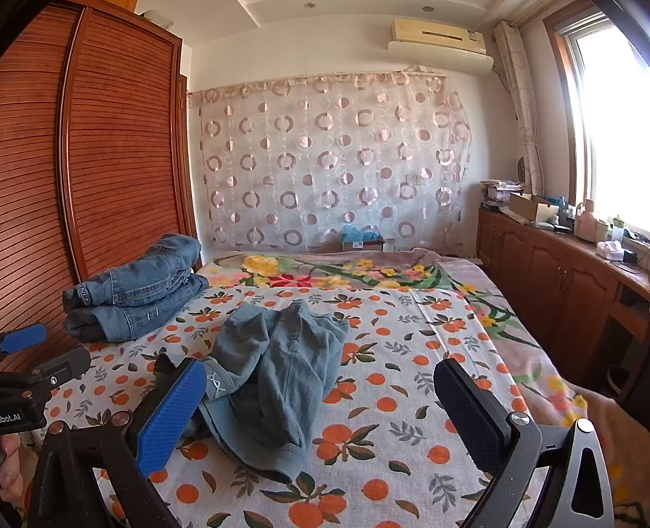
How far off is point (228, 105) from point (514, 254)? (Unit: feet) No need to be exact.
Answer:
8
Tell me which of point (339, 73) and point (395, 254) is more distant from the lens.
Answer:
point (339, 73)
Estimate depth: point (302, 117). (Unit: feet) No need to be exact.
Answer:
7
